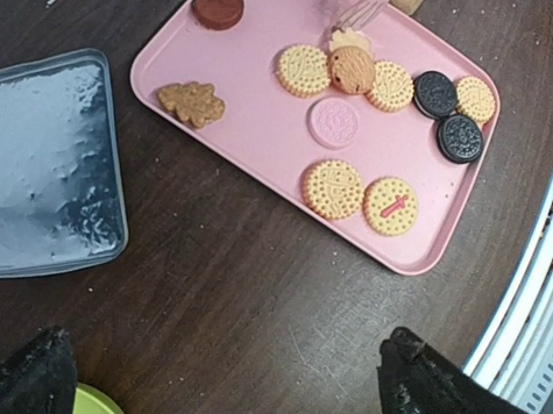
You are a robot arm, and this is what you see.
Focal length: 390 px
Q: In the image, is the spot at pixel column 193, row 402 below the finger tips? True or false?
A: True.
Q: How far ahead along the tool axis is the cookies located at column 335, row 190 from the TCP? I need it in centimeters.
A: About 19.5 cm.
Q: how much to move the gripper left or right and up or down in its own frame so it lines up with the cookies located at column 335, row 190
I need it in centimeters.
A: Right by 8.5 cm; down by 6.3 cm.
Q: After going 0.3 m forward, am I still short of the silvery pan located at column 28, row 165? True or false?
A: False.
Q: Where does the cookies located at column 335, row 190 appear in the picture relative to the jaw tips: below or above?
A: Above.
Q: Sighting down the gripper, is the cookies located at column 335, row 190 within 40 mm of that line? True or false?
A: False.
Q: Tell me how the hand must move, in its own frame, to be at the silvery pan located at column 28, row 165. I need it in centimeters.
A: Left by 17.0 cm; down by 5.1 cm; forward by 21.1 cm.
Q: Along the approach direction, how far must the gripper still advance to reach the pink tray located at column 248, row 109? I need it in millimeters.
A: About 245 mm.
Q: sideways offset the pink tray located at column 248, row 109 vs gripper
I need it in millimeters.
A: Right by 18 mm.
